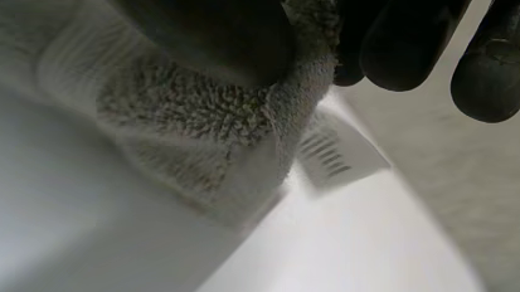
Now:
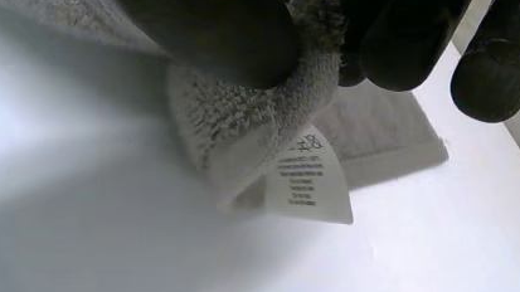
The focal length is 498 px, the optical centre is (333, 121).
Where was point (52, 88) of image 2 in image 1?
out of view
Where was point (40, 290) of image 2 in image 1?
out of view
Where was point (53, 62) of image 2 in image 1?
out of view
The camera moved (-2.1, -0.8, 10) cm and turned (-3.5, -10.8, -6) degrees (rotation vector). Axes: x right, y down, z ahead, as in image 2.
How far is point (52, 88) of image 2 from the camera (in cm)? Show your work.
In image 1: out of view, so can't triangulate
Estimated depth: about 20.7 cm
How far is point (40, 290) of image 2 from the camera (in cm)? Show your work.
In image 1: out of view, so can't triangulate
Estimated depth: about 16.9 cm
